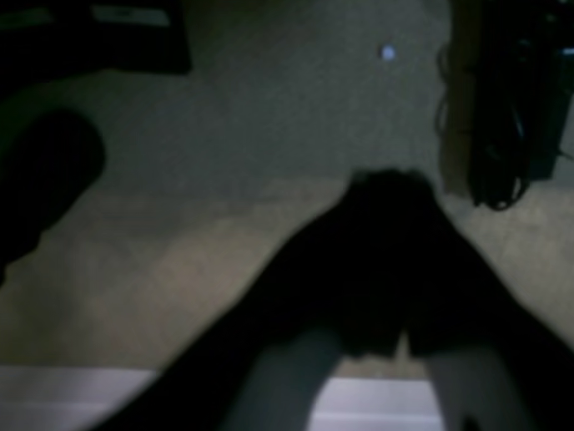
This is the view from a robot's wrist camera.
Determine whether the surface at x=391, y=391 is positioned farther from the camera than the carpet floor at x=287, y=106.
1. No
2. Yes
2

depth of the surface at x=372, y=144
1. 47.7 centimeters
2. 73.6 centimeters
2

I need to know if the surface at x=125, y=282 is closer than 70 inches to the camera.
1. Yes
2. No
1

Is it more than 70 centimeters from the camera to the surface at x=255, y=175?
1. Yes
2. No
1

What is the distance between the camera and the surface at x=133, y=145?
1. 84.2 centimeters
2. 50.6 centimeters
1

